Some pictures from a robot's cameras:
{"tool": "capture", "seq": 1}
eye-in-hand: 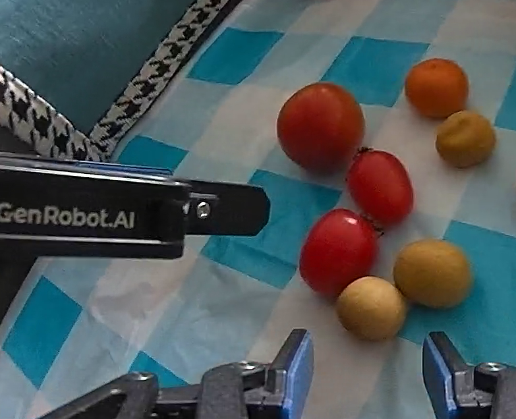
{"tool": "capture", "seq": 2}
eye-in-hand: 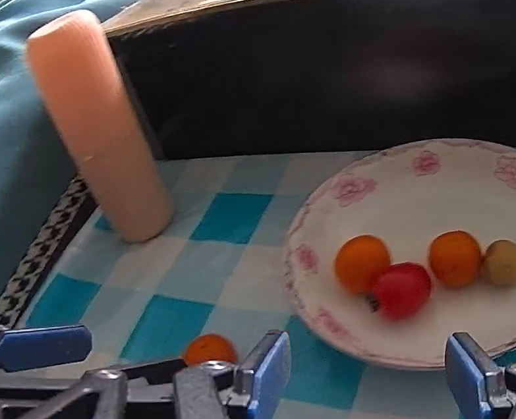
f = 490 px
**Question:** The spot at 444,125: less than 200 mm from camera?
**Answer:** no

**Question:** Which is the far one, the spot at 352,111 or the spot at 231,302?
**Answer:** the spot at 352,111

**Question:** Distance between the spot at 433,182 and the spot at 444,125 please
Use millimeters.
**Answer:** around 59 mm

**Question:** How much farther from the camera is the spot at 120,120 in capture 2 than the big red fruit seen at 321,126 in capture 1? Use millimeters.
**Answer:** 127 mm

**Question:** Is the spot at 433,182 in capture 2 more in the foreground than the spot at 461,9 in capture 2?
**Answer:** no

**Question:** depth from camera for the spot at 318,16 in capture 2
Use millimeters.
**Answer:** around 329 mm

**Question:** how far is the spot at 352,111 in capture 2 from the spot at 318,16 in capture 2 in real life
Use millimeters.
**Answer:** around 86 mm

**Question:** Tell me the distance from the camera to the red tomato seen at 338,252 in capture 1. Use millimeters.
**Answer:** around 191 mm

